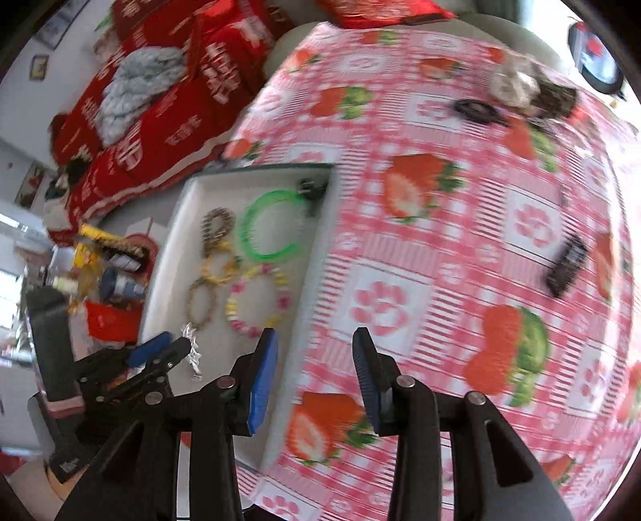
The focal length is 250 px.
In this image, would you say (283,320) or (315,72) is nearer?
(283,320)

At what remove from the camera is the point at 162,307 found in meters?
0.280

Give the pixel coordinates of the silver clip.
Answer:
[192, 352]

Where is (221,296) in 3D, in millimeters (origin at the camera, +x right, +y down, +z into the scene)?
(-99, 25, 252)

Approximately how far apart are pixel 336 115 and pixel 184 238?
259 millimetres

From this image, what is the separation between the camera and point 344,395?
191 mm

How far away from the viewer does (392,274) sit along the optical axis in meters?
0.202

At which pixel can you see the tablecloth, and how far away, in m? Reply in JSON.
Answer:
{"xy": [440, 248], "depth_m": 0.192}

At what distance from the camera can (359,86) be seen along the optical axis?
27.4 centimetres

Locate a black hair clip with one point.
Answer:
(567, 266)

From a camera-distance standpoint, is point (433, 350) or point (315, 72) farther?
point (315, 72)

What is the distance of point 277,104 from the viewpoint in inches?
12.68

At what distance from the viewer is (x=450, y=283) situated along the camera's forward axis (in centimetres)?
18.3

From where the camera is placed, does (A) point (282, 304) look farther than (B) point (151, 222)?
No

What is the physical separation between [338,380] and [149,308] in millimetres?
243

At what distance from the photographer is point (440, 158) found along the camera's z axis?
21.0 centimetres

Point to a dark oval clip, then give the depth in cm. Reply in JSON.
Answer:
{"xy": [476, 110], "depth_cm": 19.6}

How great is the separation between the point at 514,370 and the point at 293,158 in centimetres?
32.1

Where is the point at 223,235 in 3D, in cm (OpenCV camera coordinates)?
(-10.1, -4.4, 26.3)

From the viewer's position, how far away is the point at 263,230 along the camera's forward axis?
0.832 feet

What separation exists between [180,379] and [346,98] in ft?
1.394
